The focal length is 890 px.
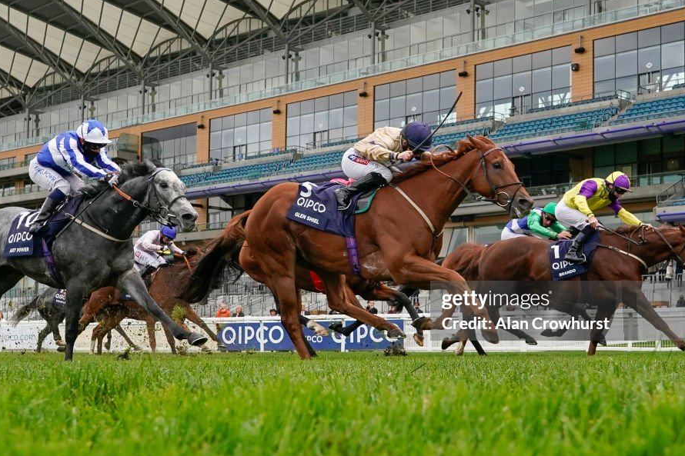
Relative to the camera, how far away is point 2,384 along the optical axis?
470 cm

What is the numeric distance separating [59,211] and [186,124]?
52750 millimetres

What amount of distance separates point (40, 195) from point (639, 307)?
63.6m

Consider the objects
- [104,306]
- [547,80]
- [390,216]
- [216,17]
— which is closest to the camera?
[390,216]

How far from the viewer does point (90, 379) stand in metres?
4.35

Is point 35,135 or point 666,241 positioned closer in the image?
point 666,241

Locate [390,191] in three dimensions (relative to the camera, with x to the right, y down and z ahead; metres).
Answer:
(0.53, -0.40, 9.70)

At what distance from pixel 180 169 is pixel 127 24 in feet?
37.2

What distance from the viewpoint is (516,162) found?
153 ft

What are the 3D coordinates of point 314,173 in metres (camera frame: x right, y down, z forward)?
(-1.57, -3.06, 49.70)

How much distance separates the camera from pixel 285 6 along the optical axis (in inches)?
2292

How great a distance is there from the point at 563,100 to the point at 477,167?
36.4 metres

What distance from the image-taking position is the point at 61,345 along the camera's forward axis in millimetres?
17597

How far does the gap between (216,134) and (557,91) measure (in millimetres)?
25251

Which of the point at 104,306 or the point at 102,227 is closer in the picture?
the point at 102,227

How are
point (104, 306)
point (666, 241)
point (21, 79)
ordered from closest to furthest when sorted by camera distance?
point (666, 241), point (104, 306), point (21, 79)

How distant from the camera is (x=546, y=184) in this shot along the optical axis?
148 feet

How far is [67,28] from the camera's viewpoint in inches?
2605

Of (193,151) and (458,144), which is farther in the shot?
(193,151)

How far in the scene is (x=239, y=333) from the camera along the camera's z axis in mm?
19056

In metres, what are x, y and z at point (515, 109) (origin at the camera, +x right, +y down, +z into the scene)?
(9.03, -6.19, 46.24)

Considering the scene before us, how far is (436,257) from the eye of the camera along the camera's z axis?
10.1 metres

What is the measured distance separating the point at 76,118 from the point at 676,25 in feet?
162
